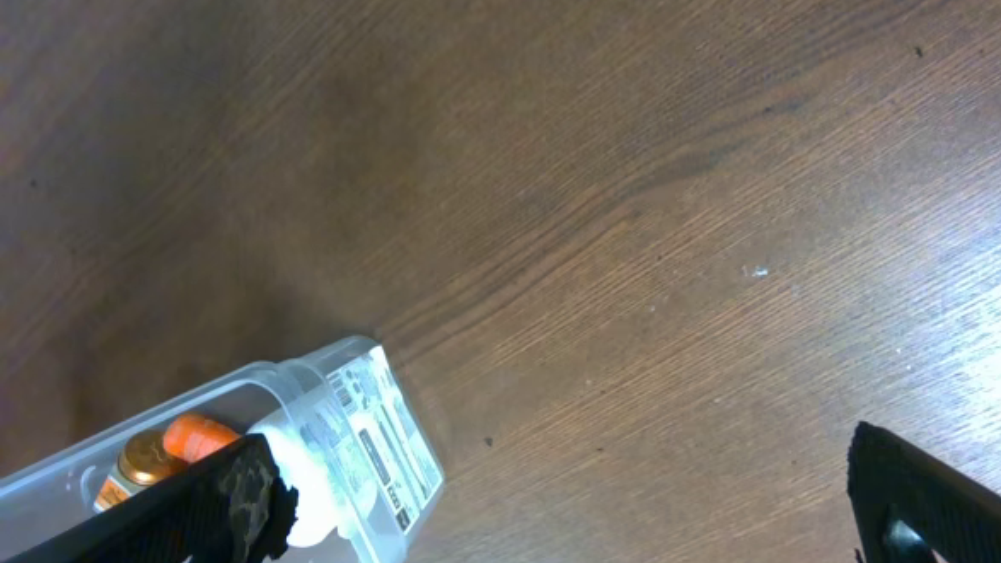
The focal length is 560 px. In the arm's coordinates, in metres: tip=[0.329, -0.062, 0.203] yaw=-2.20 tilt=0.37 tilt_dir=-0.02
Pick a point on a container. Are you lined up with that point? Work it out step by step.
Container: pixel (335, 391)
Where the gripper would land: (626, 278)
Error right in the picture ≈ -0.139 m
Error up in the picture ≈ -0.053 m
Picture right, in the arm's axes = (cos(yaw), sin(yaw)) = (cos(-2.20), sin(-2.20)) = (-0.589, -0.808)
Picture up, in the arm's axes = (-sin(yaw), cos(yaw)) = (0.808, -0.589)
Move = error right · picture right + error up · picture up = -0.139 · (-0.589, -0.808) + (-0.053) · (0.808, -0.589) = (0.039, 0.144) m
Goal = tip + move = (0.329, -0.062) + (0.039, 0.144) = (0.368, 0.082) m
Length of the move = √(0.039² + 0.144²) = 0.149 m
Lined up (within 0.02 m)? 0.149 ≥ 0.02, so no
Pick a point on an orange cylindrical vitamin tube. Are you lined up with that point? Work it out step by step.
Orange cylindrical vitamin tube: pixel (195, 435)
Where the gripper would land: (626, 278)
Error right in the picture ≈ -0.266 m
Error up in the picture ≈ -0.107 m
Picture right, in the arm's axes = (cos(yaw), sin(yaw)) = (cos(-2.20), sin(-2.20)) = (-0.589, -0.808)
Picture up, in the arm's axes = (-sin(yaw), cos(yaw)) = (0.808, -0.589)
Move = error right · picture right + error up · picture up = -0.266 · (-0.589, -0.808) + (-0.107) · (0.808, -0.589) = (0.070, 0.278) m
Goal = tip + move = (0.329, -0.062) + (0.070, 0.278) = (0.399, 0.216) m
Length of the move = √(0.070² + 0.278²) = 0.287 m
Lined up (within 0.02 m)? 0.287 ≥ 0.02, so no
